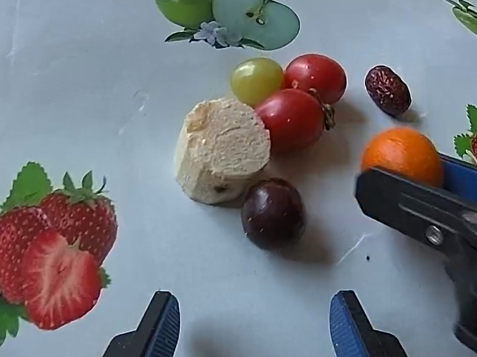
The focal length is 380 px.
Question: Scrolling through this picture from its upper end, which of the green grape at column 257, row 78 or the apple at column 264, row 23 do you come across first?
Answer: the apple

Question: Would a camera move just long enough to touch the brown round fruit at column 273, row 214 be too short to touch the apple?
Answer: yes

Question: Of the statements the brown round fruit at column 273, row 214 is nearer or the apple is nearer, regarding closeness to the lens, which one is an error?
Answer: the apple is nearer

